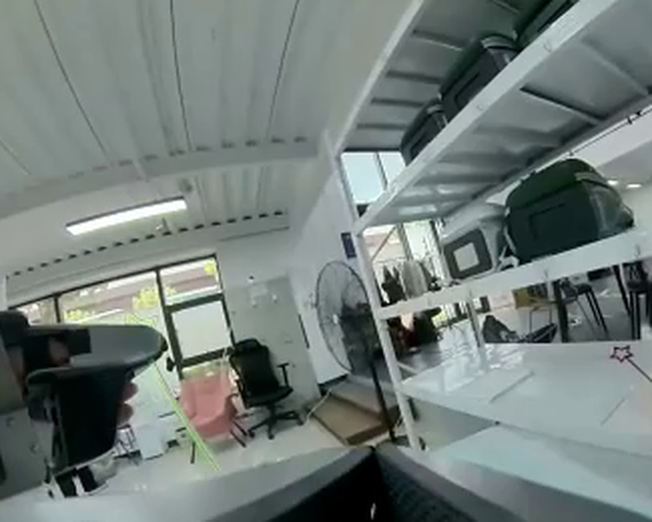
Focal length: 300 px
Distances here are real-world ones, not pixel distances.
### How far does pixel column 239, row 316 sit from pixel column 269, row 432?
About 1.61 m

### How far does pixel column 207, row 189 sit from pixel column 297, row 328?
About 2.16 m

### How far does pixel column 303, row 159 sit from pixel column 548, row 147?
About 2.55 m

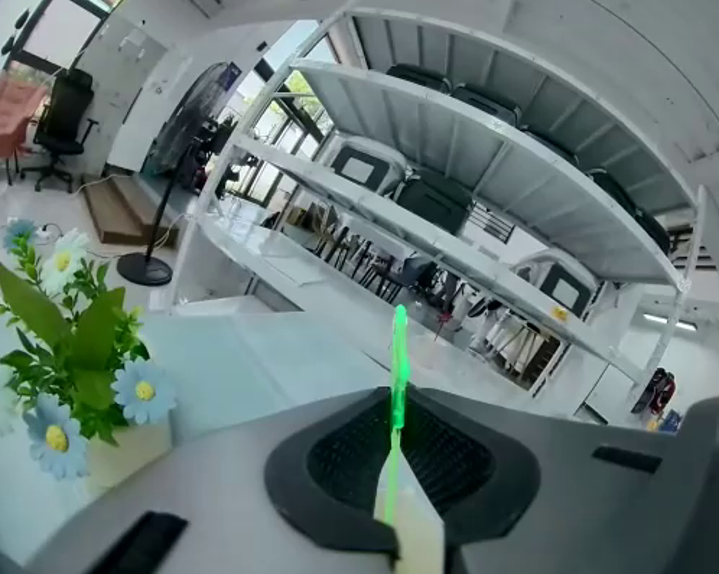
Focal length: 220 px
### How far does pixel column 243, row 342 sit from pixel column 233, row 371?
About 0.08 m

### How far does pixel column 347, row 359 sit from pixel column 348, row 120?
About 1.25 m

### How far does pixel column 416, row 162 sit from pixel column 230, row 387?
About 1.32 m

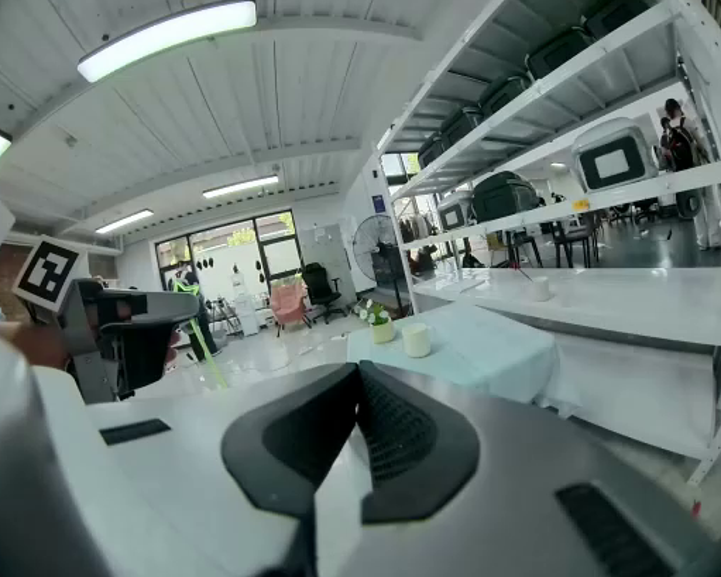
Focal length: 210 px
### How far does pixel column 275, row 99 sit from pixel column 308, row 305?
About 3.63 m

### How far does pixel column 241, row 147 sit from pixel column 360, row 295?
About 3.62 m

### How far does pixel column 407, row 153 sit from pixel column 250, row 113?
About 1.88 m

